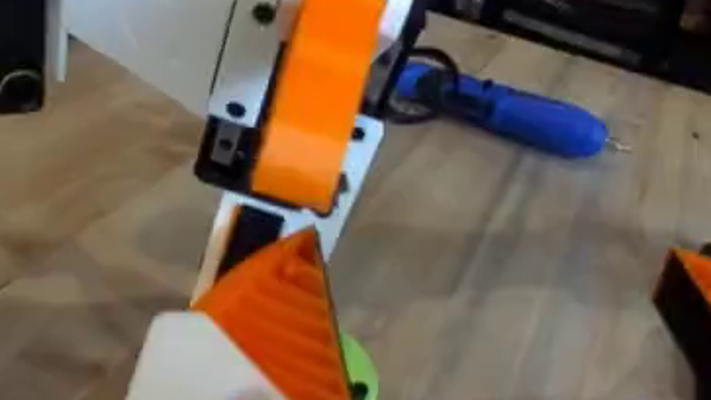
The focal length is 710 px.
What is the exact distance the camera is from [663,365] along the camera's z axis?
449 mm

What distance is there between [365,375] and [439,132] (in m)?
0.36

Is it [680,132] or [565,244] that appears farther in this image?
[680,132]

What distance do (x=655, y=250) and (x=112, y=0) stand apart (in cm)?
44.9

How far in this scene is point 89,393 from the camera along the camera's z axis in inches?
13.92

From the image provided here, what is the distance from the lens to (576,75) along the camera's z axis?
875 millimetres

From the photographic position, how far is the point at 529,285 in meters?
0.50

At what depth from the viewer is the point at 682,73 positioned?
1.58 m

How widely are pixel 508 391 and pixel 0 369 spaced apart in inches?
10.82

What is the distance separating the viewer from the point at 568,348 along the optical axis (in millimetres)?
448

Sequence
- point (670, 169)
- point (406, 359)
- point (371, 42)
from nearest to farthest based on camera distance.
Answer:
point (371, 42) < point (406, 359) < point (670, 169)

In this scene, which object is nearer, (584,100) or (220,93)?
(220,93)

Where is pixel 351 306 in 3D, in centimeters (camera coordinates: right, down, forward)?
(-0.3, 6.7, 44.4)

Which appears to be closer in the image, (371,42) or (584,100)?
(371,42)

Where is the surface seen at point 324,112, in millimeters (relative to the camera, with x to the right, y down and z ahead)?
(-7, -20, 168)

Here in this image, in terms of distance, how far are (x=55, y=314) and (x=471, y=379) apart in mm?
240

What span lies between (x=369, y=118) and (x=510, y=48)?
0.70m

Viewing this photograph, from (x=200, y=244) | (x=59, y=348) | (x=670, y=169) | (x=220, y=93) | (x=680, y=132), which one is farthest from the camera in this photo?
(x=680, y=132)

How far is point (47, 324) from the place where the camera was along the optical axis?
0.39 metres

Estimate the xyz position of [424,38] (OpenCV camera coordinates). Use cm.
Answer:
(8.4, -19.9, 89.5)

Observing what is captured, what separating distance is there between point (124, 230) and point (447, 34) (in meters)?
0.58

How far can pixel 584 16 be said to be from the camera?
1.71 m

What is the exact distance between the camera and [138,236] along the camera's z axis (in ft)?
1.54
